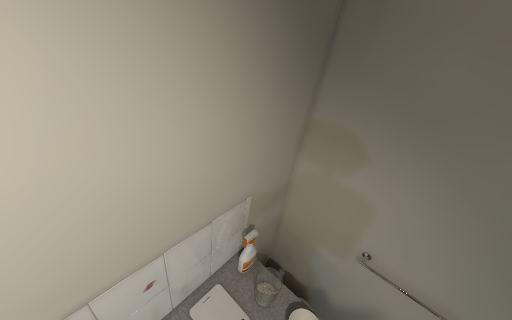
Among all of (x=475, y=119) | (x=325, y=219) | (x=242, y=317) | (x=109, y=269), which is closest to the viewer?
(x=109, y=269)

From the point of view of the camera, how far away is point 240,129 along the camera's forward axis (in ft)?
2.235

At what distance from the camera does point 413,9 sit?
688 mm

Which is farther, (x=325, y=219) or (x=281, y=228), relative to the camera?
(x=281, y=228)

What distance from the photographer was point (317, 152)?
3.615 ft

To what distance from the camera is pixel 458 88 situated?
67.8 cm

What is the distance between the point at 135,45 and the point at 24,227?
1.238 feet

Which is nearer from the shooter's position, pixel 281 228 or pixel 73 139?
pixel 73 139

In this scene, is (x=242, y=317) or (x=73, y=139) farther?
(x=242, y=317)

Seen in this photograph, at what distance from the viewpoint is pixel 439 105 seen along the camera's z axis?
722mm

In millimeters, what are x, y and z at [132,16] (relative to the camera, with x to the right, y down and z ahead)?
(-209, -242, 335)

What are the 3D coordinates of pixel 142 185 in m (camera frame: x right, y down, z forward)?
(-0.281, 0.063, 0.490)

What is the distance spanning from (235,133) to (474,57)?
805 millimetres

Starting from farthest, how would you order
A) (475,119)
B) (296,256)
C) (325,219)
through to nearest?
(296,256) → (325,219) → (475,119)

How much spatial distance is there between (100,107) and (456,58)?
3.356 feet

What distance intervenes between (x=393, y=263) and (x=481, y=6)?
1.080 metres

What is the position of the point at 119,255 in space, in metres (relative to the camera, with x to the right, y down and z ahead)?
(-0.366, 0.256, 0.531)

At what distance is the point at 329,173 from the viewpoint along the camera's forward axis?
1.094m

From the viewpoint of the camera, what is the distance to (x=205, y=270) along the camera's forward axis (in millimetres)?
935

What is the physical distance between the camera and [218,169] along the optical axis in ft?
2.252

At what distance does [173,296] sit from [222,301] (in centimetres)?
22.1

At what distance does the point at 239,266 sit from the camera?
1.020 m

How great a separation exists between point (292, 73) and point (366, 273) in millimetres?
1167
